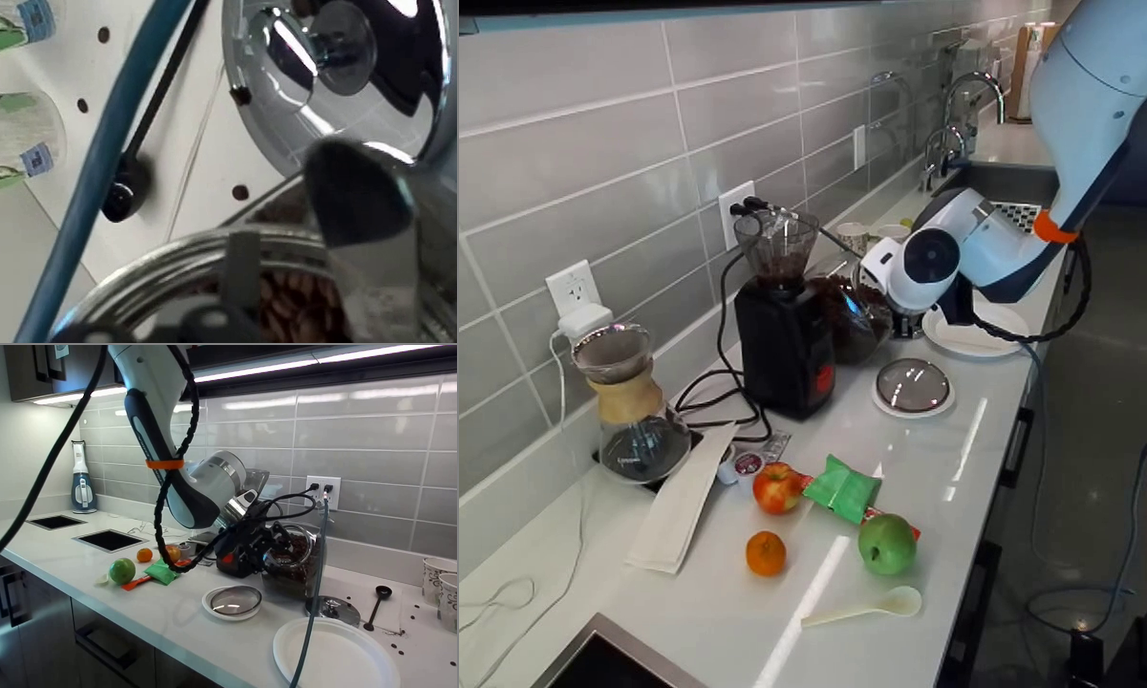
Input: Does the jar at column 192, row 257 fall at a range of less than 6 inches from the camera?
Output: no
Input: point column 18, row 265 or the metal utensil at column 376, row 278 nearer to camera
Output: Of the two, point column 18, row 265 and the metal utensil at column 376, row 278, the one nearest the camera is the metal utensil at column 376, row 278.
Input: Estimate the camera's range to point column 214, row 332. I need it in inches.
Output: From the lens, point column 214, row 332 is about 4.7 inches away.
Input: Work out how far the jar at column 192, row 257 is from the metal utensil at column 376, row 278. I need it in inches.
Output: Measured point to point, the jar at column 192, row 257 and the metal utensil at column 376, row 278 are 2.4 inches apart.
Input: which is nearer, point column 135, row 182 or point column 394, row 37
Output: Looking at point column 135, row 182 and point column 394, row 37, the camera sits closer to point column 394, row 37.
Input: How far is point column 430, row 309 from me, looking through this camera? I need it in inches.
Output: The depth at point column 430, row 309 is 6.5 inches.
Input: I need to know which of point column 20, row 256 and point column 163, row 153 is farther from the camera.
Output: Looking at point column 20, row 256 and point column 163, row 153, the one further back is point column 20, row 256.
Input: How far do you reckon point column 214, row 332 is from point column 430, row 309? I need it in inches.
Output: A string stretched from point column 214, row 332 to point column 430, row 309 would measure 2.7 inches.
